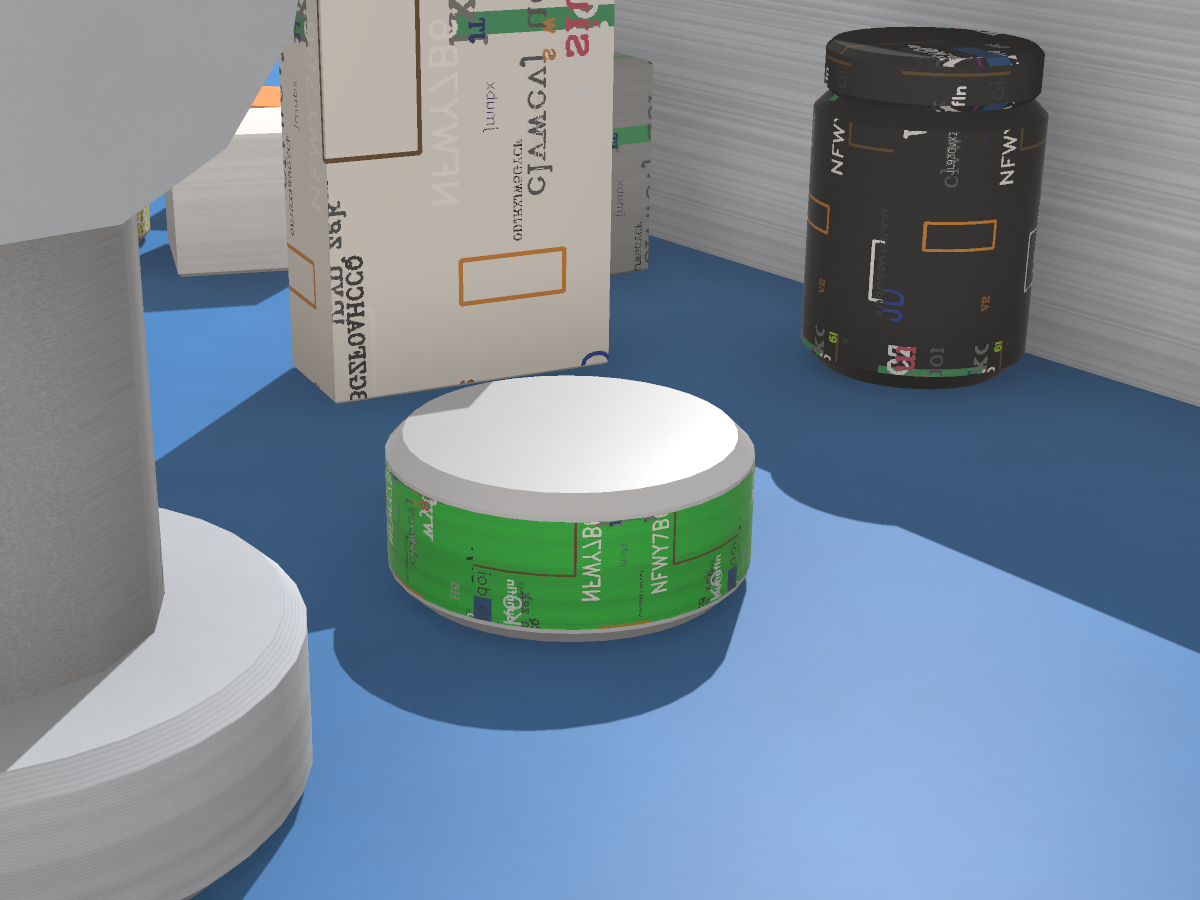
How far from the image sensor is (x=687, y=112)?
2.319ft

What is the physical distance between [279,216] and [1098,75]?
0.943 ft

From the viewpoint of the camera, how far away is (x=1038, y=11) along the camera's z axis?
0.57m

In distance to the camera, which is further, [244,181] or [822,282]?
[244,181]

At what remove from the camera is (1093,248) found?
577 millimetres

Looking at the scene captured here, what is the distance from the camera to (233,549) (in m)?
0.37

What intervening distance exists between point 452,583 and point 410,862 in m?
0.09

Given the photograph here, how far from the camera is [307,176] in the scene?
54.1cm

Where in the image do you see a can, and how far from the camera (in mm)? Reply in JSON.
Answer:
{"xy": [569, 507], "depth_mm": 397}

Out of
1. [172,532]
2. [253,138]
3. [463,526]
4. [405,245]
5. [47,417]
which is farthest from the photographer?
[253,138]

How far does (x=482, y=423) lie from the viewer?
43.7 centimetres

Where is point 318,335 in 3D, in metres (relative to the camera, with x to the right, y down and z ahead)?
(-0.083, -0.034, 0.555)

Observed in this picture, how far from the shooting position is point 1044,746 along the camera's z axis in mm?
371

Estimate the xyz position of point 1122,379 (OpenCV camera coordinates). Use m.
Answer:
(0.160, -0.022, 0.580)

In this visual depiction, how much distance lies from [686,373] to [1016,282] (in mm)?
103

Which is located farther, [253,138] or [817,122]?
[253,138]

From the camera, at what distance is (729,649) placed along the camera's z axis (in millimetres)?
409

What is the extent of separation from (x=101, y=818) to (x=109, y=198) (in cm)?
9.7
